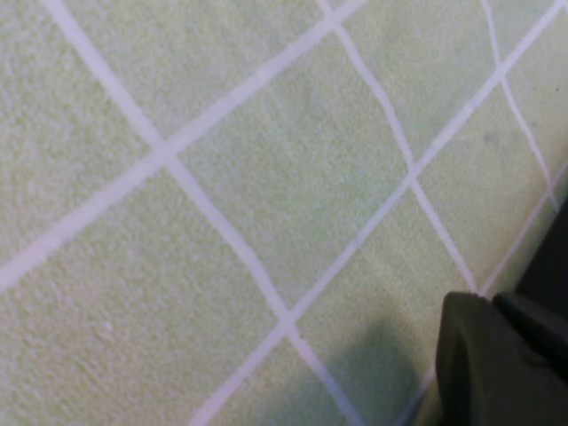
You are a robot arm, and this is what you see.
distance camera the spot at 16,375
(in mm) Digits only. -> 75
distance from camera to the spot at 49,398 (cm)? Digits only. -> 7.7
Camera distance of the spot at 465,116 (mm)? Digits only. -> 136
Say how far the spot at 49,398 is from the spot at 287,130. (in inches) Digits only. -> 2.4
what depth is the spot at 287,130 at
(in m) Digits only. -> 0.103
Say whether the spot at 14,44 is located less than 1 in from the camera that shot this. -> No
